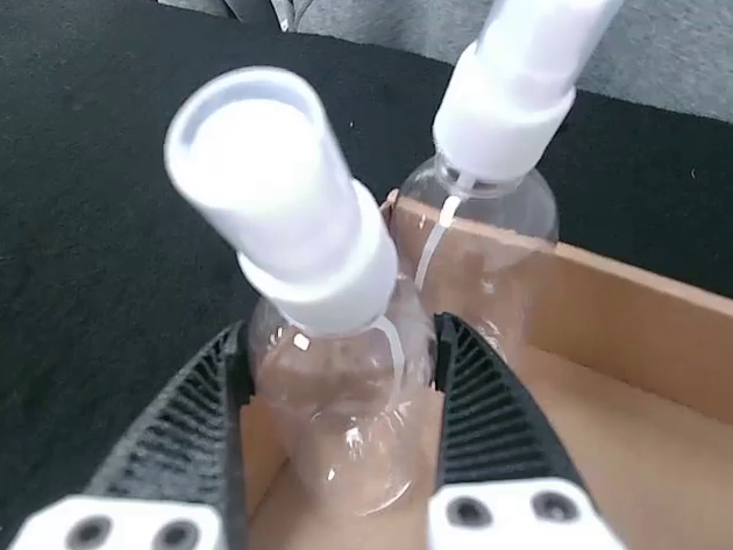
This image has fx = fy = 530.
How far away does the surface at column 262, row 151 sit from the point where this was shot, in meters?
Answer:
Its depth is about 0.068 meters.
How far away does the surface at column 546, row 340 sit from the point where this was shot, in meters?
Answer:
Its depth is about 0.201 meters.
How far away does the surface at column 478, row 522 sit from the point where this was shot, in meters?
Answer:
Its depth is about 0.080 meters.
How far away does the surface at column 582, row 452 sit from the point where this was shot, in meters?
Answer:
Its depth is about 0.178 meters.
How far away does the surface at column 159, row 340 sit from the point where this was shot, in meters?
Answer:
Its depth is about 0.227 meters.
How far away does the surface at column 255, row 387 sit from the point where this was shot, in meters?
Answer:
Its depth is about 0.124 meters.
